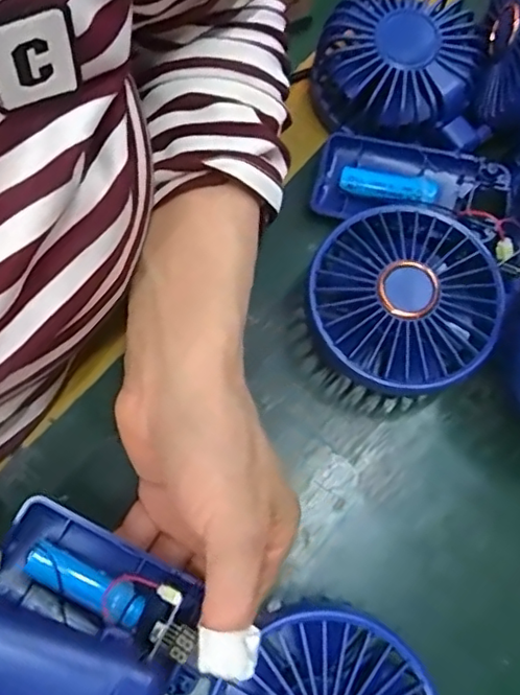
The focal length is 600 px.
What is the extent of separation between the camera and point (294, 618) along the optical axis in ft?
0.729

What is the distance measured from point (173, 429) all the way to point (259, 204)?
0.109 metres

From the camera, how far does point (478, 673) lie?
0.869 ft

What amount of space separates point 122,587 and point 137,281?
12.1 centimetres

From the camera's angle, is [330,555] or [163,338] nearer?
[163,338]

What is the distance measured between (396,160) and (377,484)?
166mm

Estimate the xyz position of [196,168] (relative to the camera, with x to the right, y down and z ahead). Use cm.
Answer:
(-2.6, -7.3, 24.4)

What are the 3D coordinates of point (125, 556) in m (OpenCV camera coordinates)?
(-0.053, 0.082, 0.237)

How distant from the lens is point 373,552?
0.277 metres

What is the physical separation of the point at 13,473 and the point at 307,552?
14.2cm

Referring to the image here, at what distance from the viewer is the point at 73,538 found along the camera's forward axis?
242 mm

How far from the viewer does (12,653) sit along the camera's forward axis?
0.640 ft

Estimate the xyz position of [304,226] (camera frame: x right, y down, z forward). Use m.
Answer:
(0.024, -0.065, 0.320)

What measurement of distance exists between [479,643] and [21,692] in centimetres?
19.0

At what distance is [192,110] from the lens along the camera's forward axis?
0.257m

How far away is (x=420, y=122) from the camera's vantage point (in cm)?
30.9

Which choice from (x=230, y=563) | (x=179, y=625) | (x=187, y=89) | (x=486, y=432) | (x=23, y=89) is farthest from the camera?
(x=486, y=432)

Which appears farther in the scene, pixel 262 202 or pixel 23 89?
pixel 262 202

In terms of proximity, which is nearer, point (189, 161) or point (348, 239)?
point (189, 161)

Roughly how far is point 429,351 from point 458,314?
2.1 cm

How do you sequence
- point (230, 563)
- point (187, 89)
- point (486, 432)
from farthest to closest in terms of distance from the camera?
point (486, 432) > point (187, 89) > point (230, 563)

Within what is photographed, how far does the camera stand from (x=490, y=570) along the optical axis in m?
0.274

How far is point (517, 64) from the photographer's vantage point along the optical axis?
0.963 feet
